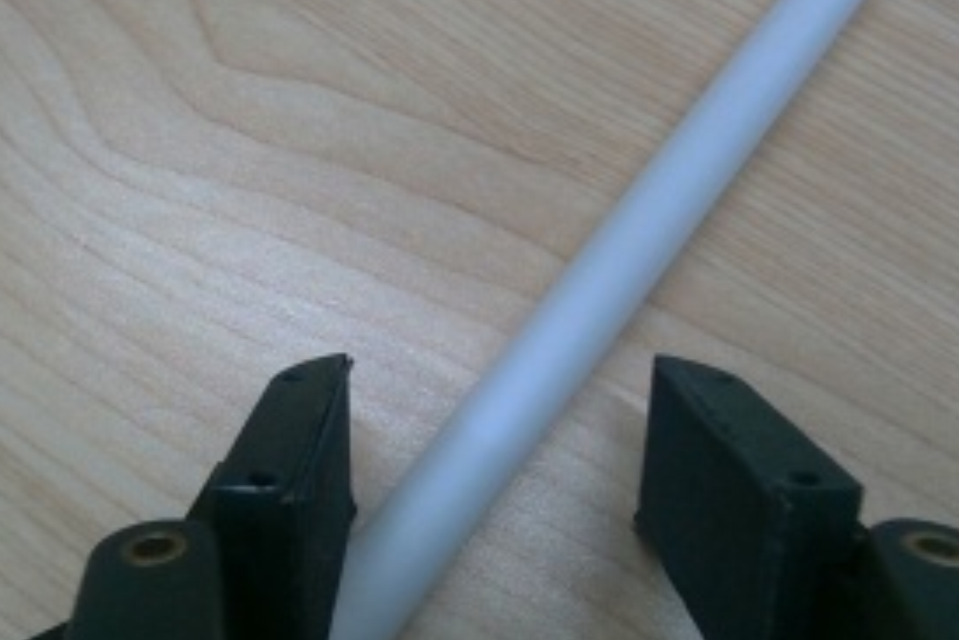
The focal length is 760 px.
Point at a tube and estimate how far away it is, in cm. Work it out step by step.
Position in the image: (404, 550)
Opposite edges: (522, 330), (584, 375)
Size in the image = sqrt((584 - 522)**2 + (375 - 330)**2) = 77 px
Real size ~ 1.1 cm
Distance from the camera = focal length * real size / size in the image = 760 * 1.1 / 77 = 10.9 cm
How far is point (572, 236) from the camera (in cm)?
12.4
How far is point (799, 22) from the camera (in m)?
0.129
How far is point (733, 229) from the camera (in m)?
0.124
